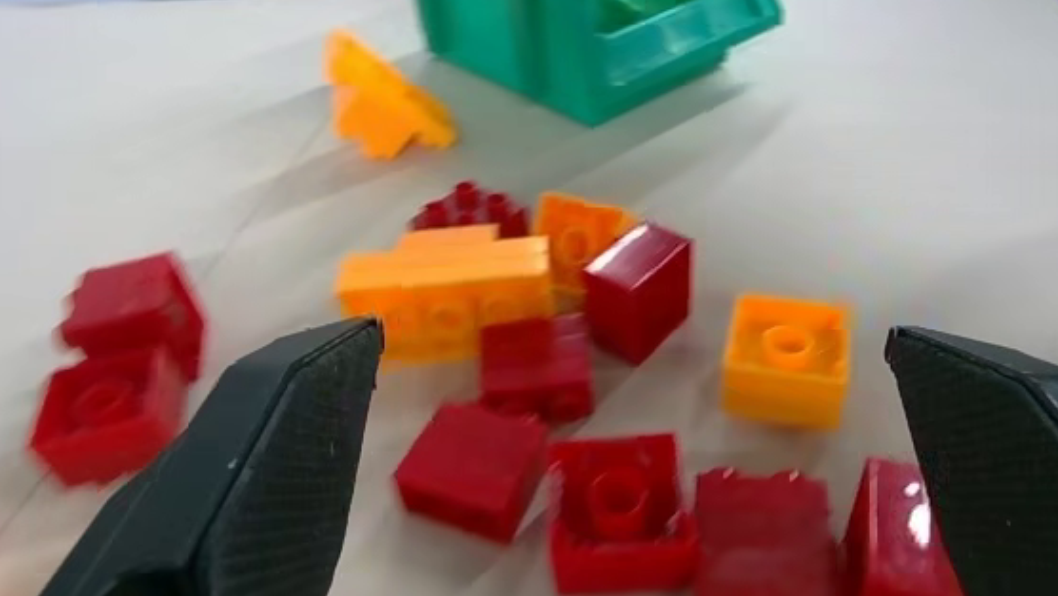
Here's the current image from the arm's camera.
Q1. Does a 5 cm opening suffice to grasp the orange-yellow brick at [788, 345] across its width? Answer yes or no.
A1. yes

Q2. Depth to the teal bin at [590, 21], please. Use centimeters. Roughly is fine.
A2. ~36 cm

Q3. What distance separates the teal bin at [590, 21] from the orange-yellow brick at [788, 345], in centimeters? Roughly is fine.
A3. ~21 cm

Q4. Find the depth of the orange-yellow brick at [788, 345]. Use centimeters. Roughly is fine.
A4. ~23 cm

